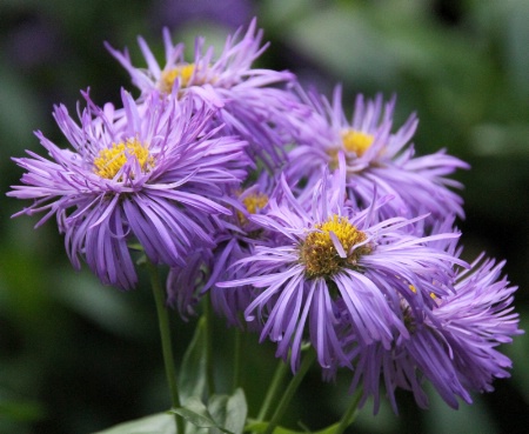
[request] Measure longest side of the aster flower cluster @ (280, 218). Reply in plain English.
[reply] Roughly 9.3 centimeters.
[request] Determine whether the purple aster flower @ (337, 272) is narrower than 2 centimeters.
[reply] no
[request] Does a 3 centimeters opening suffice to grasp the yellow disc floret @ (327, 251) across its width?
[reply] yes
[request] Determine the physical width of the green stem @ (166, 340). Reply in plain English.
[reply] About 0.2 centimeters, judging by the image.
[request] So how far away from us is the purple aster flower @ (337, 272) in this picture? Reply in plain English.
[reply] I'd say 25.3 centimeters.
